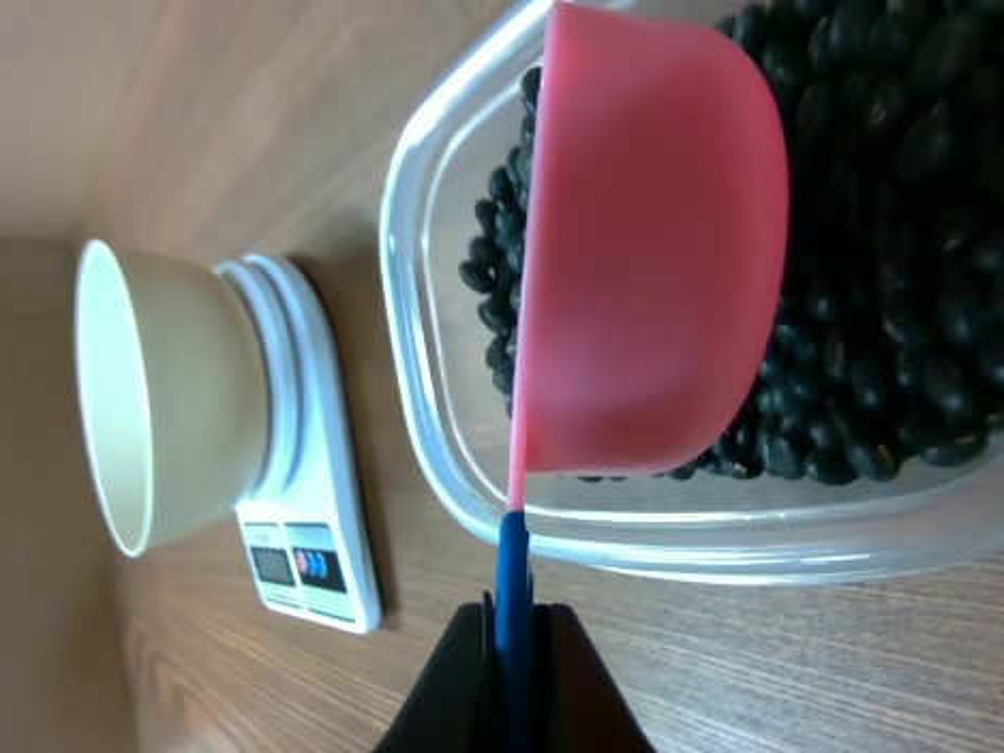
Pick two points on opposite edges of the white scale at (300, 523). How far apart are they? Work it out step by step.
True span ≈ 21.5 cm
Edges: (255, 256), (319, 623)
Span in the image = √((319 − 255)² + (623 − 256)²) = 373 px
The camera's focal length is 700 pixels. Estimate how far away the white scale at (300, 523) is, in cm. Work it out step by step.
Distance = focal length × true span ÷ span in the image = 700 × 21.5 ÷ 373 = 40.3 cm
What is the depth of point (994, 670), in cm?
15.6
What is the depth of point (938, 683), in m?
0.165
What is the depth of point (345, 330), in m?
0.376
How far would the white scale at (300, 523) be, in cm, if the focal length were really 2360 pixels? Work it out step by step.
Distance = focal length × true span ÷ span in the image = 2360 × 21.5 ÷ 373 = 136.0 cm
